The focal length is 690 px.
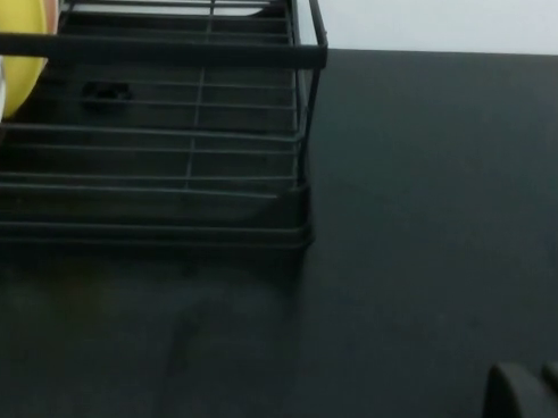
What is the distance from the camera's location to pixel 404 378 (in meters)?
0.35

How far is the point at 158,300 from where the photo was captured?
14.75 inches

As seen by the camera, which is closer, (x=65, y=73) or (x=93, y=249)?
(x=93, y=249)

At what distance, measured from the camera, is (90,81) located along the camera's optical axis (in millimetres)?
533

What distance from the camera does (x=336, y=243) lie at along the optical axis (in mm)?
419

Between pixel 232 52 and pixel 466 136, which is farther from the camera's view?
pixel 466 136

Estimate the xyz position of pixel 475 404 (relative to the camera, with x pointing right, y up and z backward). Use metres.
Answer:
(0.096, -0.096, -0.340)

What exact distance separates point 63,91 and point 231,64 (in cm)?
22.4

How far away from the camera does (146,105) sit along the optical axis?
51.7 cm

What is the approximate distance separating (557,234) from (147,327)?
26.0 centimetres

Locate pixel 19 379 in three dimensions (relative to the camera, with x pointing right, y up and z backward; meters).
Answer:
(-0.125, -0.083, -0.330)

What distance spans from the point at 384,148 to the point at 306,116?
0.345 ft

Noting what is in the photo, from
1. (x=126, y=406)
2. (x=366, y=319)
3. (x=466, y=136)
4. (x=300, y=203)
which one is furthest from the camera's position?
(x=466, y=136)

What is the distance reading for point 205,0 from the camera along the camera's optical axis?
0.65 meters

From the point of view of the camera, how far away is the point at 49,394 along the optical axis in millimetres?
326

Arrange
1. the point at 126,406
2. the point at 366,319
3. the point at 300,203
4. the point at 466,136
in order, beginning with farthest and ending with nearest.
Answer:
the point at 466,136 > the point at 300,203 > the point at 366,319 > the point at 126,406

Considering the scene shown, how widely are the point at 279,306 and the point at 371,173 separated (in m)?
0.14

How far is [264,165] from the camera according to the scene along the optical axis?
0.47 metres

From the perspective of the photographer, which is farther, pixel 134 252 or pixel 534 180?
pixel 534 180

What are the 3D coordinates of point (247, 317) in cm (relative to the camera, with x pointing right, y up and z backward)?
(-1.7, -5.9, -37.0)

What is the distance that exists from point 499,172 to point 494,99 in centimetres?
9.7

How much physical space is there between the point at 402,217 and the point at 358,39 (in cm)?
28.0

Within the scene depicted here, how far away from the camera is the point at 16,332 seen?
1.155ft
